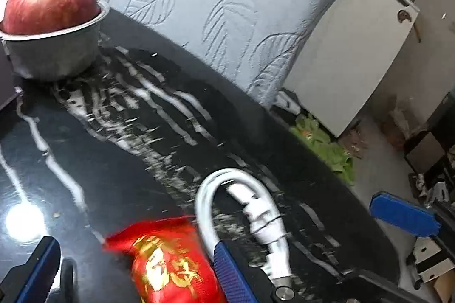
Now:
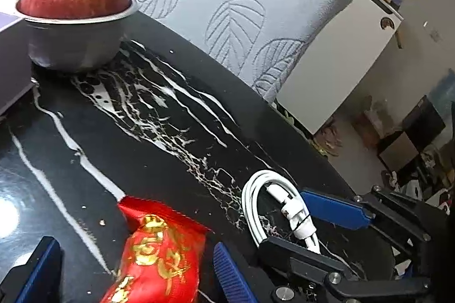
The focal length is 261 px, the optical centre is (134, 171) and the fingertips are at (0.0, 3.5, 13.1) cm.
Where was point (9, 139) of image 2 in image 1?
out of view
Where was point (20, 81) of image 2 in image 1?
[4, 91]
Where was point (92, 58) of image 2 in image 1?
[67, 67]
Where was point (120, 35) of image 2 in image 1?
[93, 42]
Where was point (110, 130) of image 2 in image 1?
[78, 132]
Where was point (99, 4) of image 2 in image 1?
[62, 18]
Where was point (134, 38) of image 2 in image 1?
[118, 44]
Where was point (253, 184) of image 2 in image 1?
[210, 183]
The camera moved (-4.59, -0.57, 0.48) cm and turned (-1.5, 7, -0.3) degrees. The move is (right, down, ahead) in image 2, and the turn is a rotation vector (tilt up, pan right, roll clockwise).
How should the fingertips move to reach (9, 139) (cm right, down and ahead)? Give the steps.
Match in image 1: out of view, so can't triangulate
Estimated depth ≈ 15.2 cm
Right of the camera ≈ -7.9 cm
Down from the camera ≈ -2.0 cm
Offset = (right, down, depth) − fingertips = (-7.9, -2.0, 15.2) − (0.0, 3.5, 13.1) = (-7.9, -5.5, 2.1) cm
Between the fingers? no
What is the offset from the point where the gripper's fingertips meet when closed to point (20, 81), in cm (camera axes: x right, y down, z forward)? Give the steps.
Match in image 1: (4, 91)
Lens distortion: too large to triangulate
Estimated depth ≈ 16.3 cm
Right of the camera ≈ -8.0 cm
Down from the camera ≈ -6.4 cm
Offset = (right, down, depth) − fingertips = (-8.0, -6.4, 16.3) − (0.0, 3.5, 13.1) = (-8.0, -9.9, 3.2) cm
Between the fingers? no
